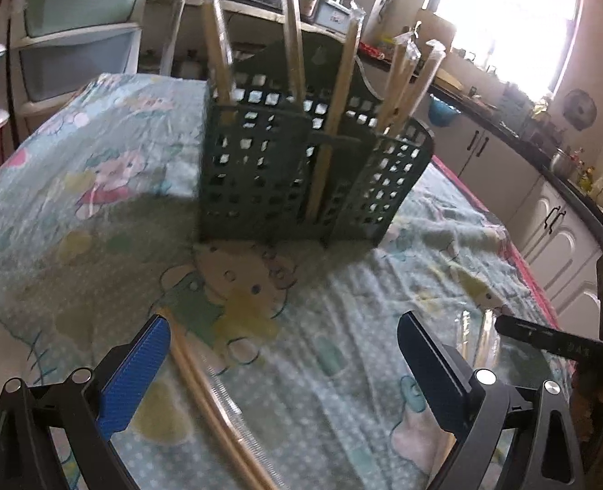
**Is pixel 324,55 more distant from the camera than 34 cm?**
No.

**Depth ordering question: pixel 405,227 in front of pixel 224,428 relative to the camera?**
No.

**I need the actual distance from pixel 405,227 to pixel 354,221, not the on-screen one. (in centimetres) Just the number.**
8.7

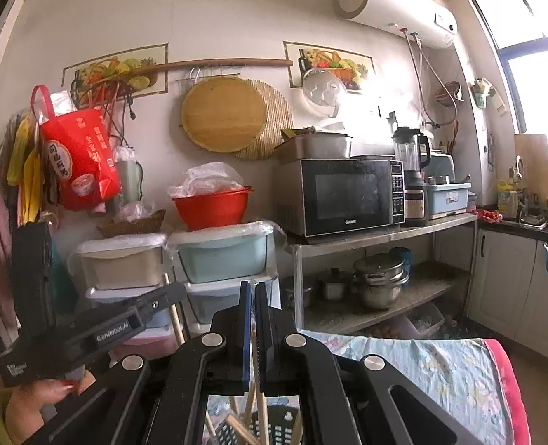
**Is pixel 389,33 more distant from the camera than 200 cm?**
No.

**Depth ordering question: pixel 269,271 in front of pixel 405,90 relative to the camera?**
Yes.

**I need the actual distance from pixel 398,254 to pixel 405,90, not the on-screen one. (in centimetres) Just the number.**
107.1

